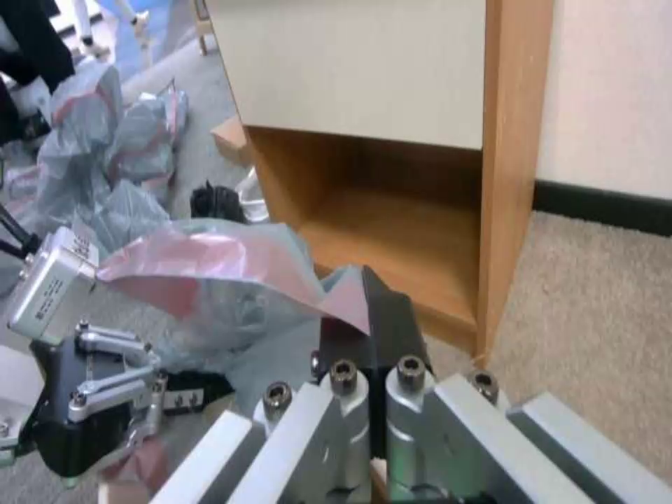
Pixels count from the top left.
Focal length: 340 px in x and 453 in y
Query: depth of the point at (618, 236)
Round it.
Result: ~0.61 meters
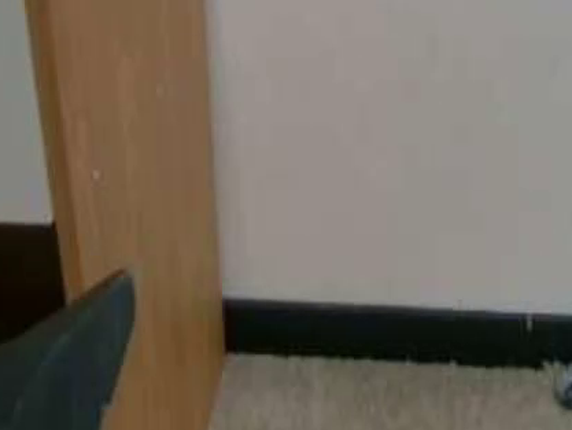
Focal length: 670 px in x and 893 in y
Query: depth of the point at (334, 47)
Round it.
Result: ~0.68 meters
